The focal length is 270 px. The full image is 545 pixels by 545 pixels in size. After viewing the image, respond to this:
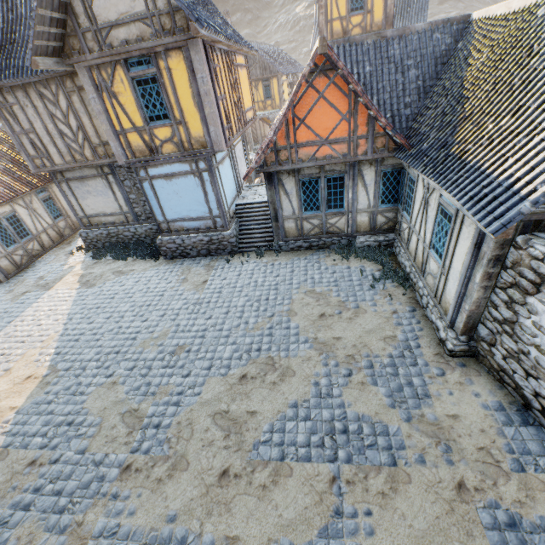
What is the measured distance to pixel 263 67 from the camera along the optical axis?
26141 millimetres

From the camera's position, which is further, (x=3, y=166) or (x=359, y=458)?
(x=3, y=166)

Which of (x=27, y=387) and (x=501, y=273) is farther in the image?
(x=27, y=387)

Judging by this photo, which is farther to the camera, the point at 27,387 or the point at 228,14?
the point at 228,14

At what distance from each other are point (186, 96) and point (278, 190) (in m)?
4.08

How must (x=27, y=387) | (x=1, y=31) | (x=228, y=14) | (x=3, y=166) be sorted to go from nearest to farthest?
(x=27, y=387)
(x=1, y=31)
(x=3, y=166)
(x=228, y=14)

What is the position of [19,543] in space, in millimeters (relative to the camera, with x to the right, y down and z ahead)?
(-4329, 4634, 4656)

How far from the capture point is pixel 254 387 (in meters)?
6.39

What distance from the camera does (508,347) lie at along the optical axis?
17.2ft

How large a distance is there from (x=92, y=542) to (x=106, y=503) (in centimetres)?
50

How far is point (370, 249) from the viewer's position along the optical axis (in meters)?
10.2

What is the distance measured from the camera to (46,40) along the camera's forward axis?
748 centimetres

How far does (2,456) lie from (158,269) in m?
6.97

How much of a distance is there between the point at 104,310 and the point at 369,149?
10.3 m

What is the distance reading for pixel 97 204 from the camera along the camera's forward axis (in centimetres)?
1278

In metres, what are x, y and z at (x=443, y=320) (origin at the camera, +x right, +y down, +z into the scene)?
(4.18, 1.18, 6.66)

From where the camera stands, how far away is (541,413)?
489 centimetres

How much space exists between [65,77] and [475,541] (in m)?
15.5

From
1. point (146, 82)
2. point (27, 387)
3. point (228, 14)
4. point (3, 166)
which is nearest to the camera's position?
point (27, 387)

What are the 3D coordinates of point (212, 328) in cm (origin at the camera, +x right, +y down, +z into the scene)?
(-180, 167, 817)

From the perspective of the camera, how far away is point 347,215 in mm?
10086

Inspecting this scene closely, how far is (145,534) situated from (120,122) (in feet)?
35.8

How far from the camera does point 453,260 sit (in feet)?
20.0
